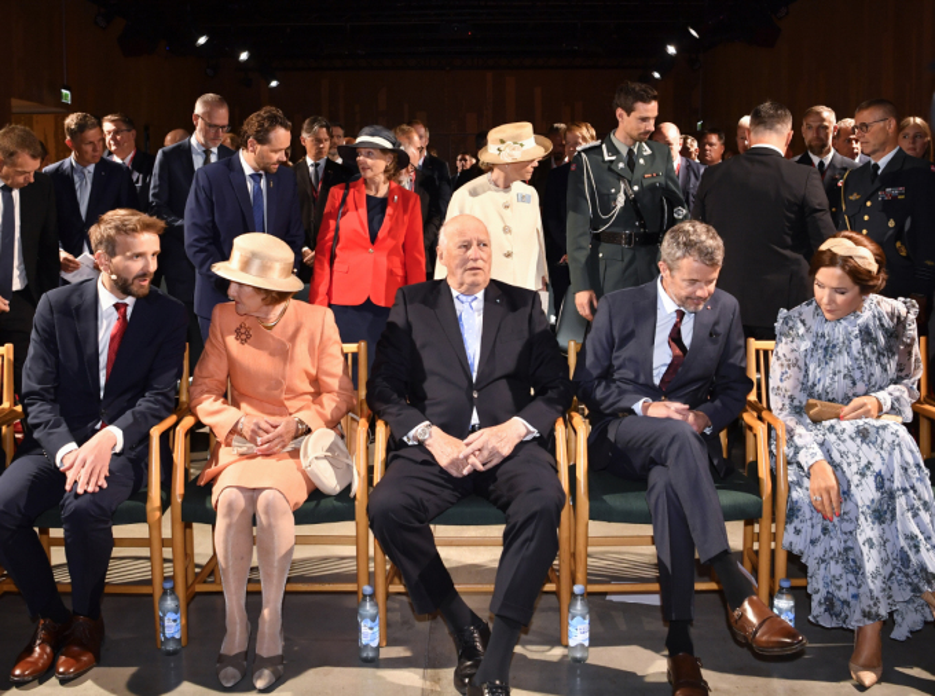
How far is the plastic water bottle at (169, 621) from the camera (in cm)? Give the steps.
Edges: (168, 578), (171, 654)
Real size ≈ 23.7 cm
Size in pixels = √((171 − 168)² + (654 − 578)²) = 76 px
Focal length ≈ 920 px
Distance from the camera = focal length × real size / size in pixels = 920 × 23.7 / 76 = 286.9 cm
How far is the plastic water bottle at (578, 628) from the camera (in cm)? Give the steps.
Edges: (579, 584), (578, 662)
Real size ≈ 23.9 cm
Size in pixels = √((579 − 578)² + (662 − 584)²) = 78 px
Distance from the camera = focal length × real size / size in pixels = 920 × 23.9 / 78 = 281.9 cm
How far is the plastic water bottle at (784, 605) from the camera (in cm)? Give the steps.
Edges: (787, 578), (787, 622)
Real size ≈ 13.8 cm
Size in pixels = 622 − 578 = 44 px
Distance from the camera = focal length × real size / size in pixels = 920 × 13.8 / 44 = 288.5 cm
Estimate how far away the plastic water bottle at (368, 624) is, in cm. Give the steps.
Edges: (366, 584), (370, 662)
Real size ≈ 24.1 cm
Size in pixels = √((370 − 366)² + (662 − 584)²) = 78 px
Distance from the camera = focal length × real size / size in pixels = 920 × 24.1 / 78 = 284.3 cm
